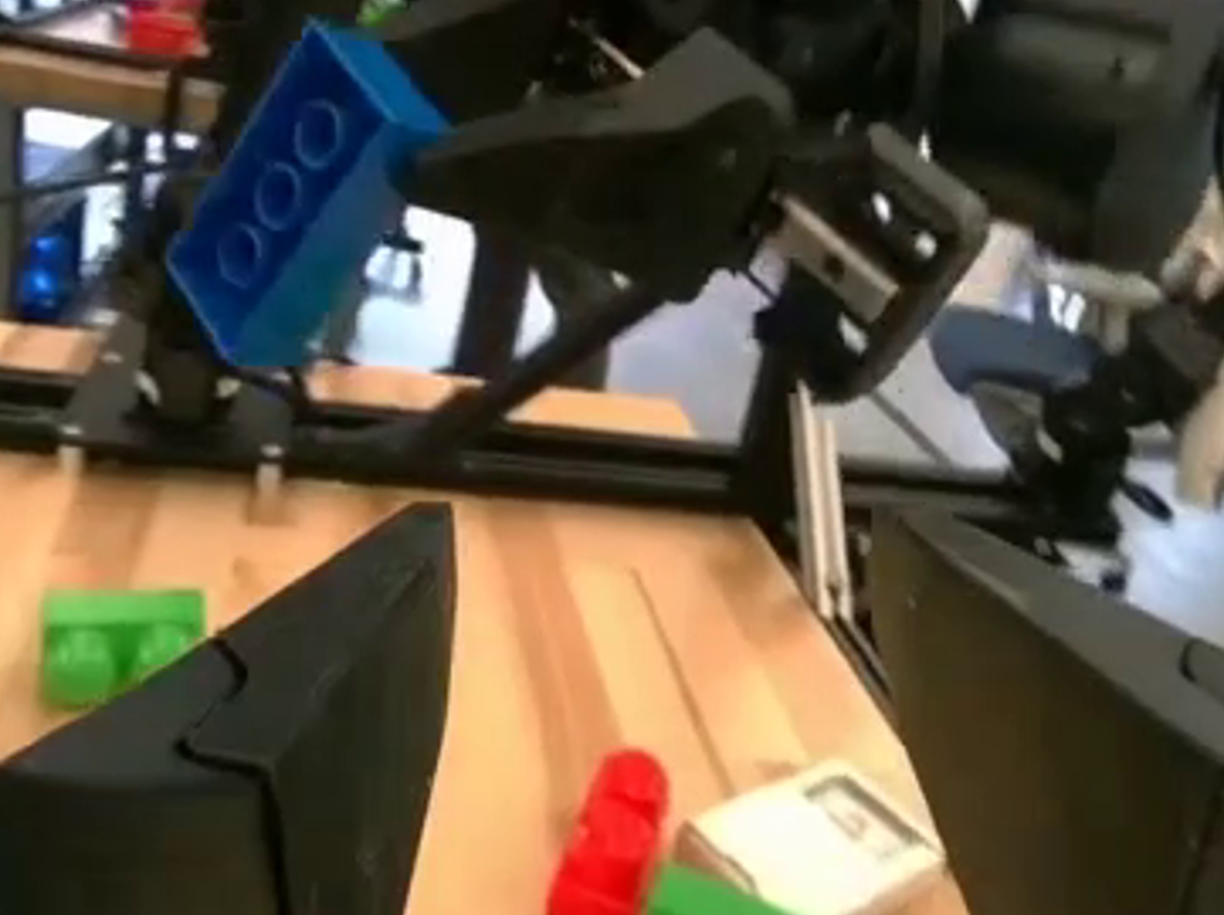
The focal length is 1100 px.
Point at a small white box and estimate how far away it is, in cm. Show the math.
Location: (812, 842)
Endpoints: (738, 799), (921, 888)
Size in the image = sqrt((921 - 738)**2 + (888 - 799)**2) = 203 px
Actual size ~ 7.6 cm
Distance = focal length * actual size / size in the image = 1100 * 7.6 / 203 = 41.2 cm
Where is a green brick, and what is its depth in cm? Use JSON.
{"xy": [696, 906], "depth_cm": 36.5}
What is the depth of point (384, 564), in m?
0.088
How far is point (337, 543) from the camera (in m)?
0.593
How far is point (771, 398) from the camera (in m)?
0.695
